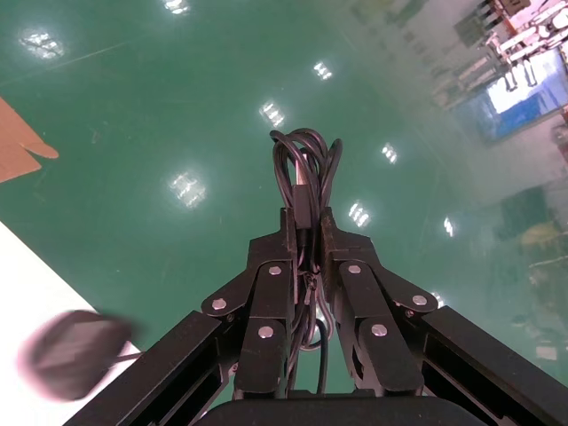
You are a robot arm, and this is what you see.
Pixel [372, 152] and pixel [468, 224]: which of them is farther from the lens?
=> pixel [468, 224]
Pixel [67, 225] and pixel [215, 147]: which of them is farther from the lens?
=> pixel [215, 147]
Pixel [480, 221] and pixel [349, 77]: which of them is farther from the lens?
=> pixel [480, 221]
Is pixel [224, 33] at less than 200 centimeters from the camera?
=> yes
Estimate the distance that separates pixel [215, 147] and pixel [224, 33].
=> 34.8 centimeters
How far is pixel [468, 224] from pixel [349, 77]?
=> 71.2 centimeters
